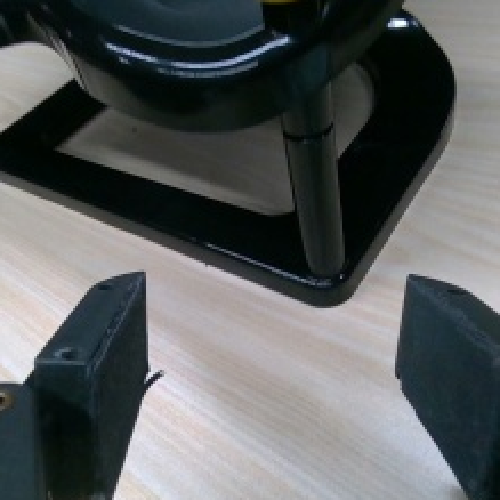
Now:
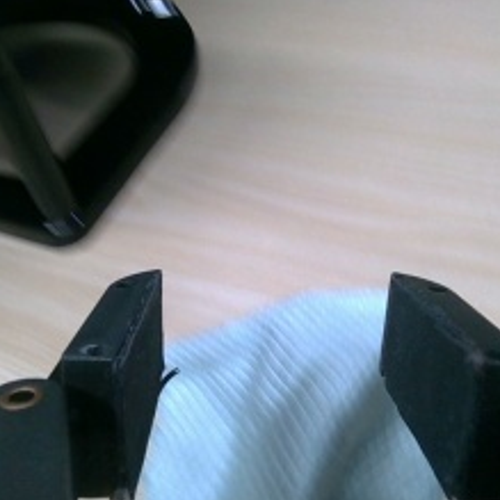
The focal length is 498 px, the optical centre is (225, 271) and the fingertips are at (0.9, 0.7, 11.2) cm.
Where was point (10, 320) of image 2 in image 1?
[262, 382]
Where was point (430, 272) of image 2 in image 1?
out of view
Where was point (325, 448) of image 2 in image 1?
out of view
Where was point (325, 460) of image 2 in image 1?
out of view
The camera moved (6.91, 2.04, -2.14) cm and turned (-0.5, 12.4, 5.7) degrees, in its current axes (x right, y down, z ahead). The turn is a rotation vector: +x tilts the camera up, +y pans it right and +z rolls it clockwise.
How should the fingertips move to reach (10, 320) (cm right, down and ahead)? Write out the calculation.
In image 1: (262, 382)
Lens distortion: small
Without the rotation = (262, 382) rotated by (0.5, -12.4, -5.7) degrees = (165, 379)
Shift in x = 165 - 10 = 155 px
Pixels from centre = 165 - 225 = -60 px
Depth = (focal length · move right - pixels from centre · move ahead) / shift = (498 · 6.91 - (-60) · (-2.14)) / 155 = (3441.18 - 128.4) / 155 = 3312.78 / 155 = 21.4 cm
Right of the camera = (x - centre x) · depth / focal length = (10 - 225) · 21.4 / 498 = -9.2 cm
Down from the camera = (y - centre y) · depth / focal length = (320 - 271) · 21.4 / 498 = 2.1 cm
From the fingertips = (right, down, depth) - fingertips = (-9.2, 2.1, 21.4) - (0.9, 0.7, 11.2) = (-10.1, 1.4, 10.2) cm
Would closing now pinch that exact spot? no
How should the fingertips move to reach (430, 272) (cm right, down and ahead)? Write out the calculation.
In image 1: out of view, so can't triangulate
Depth by eye ≈ 19.8 cm
Right of the camera = (x - centre x) · depth / focal length = (430 - 225) · 19.8 / 498 = 8.2 cm
Down from the camera = (y - centre y) · depth / focal length = (272 - 271) · 19.8 / 498 = 0.0 cm
From the fingertips = (right, down, depth) - fingertips = (8.2, 0.0, 19.8) - (0.9, 0.7, 11.2) = (7.3, -0.7, 8.6) cm
Would closing now pinch that exact spot? no
